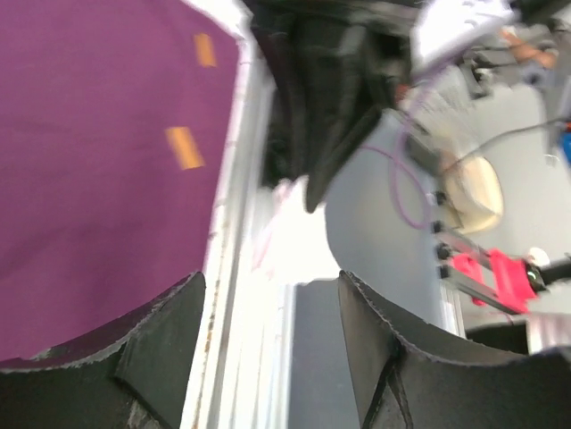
In the comparison between the spot at pixel (x=244, y=291) and the spot at pixel (x=542, y=203), the closer to the camera is the spot at pixel (x=244, y=291).
In the comparison between the spot at pixel (x=140, y=204) and the spot at pixel (x=320, y=18), the closer to the camera is the spot at pixel (x=320, y=18).
In the comparison between the spot at pixel (x=540, y=277) and the spot at pixel (x=3, y=302), the closer to the camera is the spot at pixel (x=3, y=302).
The range from the camera to the spot at pixel (x=333, y=84) is 0.154 m.
Taking depth into account, the spot at pixel (x=542, y=203) and the spot at pixel (x=140, y=204) are 2.525 m apart.
The segment joining the spot at pixel (x=333, y=84) and the spot at pixel (x=244, y=291) has a length of 0.316 m.
The straight-line distance between the spot at pixel (x=320, y=18) and the spot at pixel (x=3, y=302) is 0.306 m.
